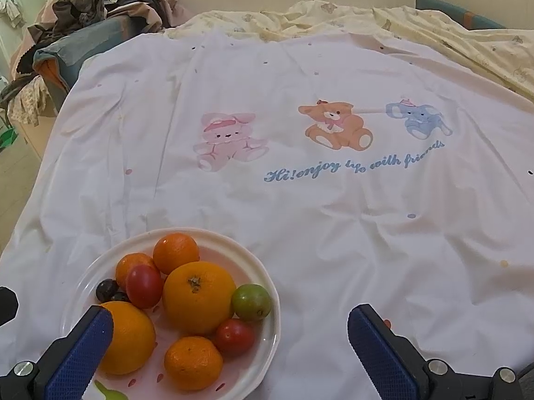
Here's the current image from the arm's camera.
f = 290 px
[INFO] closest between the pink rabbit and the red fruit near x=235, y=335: the red fruit
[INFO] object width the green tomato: 3.0 cm
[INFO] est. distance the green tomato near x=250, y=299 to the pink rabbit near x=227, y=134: 30.1 cm
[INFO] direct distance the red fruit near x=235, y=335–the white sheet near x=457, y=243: 25.5 cm
